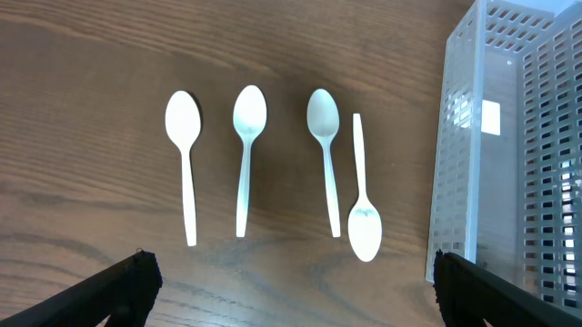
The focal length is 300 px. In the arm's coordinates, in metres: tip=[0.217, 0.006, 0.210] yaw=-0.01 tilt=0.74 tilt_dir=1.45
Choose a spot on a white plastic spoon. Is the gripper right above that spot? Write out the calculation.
White plastic spoon: pixel (183, 114)
Going straight down, the gripper lands at: (270, 255)
Offset right in the image ~ -0.101 m
Offset up in the image ~ 0.148 m
Image right, in the arm's axes = (cos(yaw), sin(yaw)) = (cos(-0.01), sin(-0.01)) = (1.000, -0.010)
Image up, in the arm's axes = (-sin(yaw), cos(yaw)) = (0.010, 1.000)
Move = offset right * image right + offset up * image up = -0.101 * (1.000, -0.010) + 0.148 * (0.010, 1.000) = (-0.100, 0.149) m
New position = tip + move = (0.217, 0.006) + (-0.100, 0.149) = (0.117, 0.155) m
Distance to move = sqrt((-0.100)**2 + 0.149**2) = 0.179 m
Lined up (within 0.02 m)? 0.179 >= 0.02, so no
